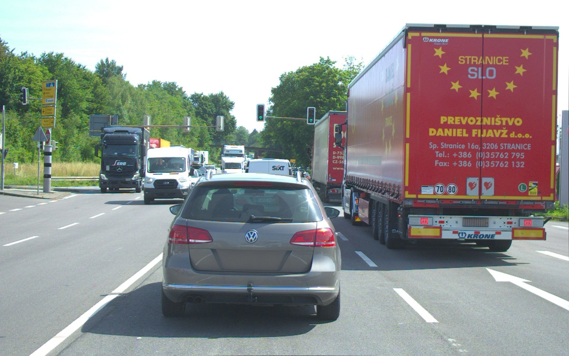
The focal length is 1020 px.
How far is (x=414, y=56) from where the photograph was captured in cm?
1681

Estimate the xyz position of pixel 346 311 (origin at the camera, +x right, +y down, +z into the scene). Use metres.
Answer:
(0.61, 1.31, 9.77)

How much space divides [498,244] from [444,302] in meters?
8.37

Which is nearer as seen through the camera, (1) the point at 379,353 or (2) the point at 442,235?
(1) the point at 379,353

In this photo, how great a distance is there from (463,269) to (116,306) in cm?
674

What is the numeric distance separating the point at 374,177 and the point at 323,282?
14.9 metres

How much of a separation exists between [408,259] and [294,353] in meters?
9.28

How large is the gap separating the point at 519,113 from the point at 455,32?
1700 mm

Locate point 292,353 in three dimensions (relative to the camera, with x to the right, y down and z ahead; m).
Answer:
(0.08, 1.51, 8.63)

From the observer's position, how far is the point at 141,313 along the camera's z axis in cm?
1044

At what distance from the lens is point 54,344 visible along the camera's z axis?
8620 mm

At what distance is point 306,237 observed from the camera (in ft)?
29.9

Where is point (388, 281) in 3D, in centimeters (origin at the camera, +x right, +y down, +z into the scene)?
(146, 147, 1403)

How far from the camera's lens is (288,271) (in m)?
9.06

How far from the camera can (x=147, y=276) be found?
46.3ft

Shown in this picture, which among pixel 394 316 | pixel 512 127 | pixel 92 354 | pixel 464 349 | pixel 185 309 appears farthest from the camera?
pixel 512 127

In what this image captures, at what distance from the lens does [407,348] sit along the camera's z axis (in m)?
8.69

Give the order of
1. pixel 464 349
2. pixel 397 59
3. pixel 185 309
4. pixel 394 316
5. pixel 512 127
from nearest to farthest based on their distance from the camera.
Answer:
1. pixel 464 349
2. pixel 185 309
3. pixel 394 316
4. pixel 512 127
5. pixel 397 59

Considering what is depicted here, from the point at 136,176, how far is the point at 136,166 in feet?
1.88

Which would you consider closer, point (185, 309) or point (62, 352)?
point (62, 352)

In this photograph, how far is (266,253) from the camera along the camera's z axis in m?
9.05

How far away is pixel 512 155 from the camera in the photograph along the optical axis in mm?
16751

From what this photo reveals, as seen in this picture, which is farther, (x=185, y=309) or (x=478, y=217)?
(x=478, y=217)
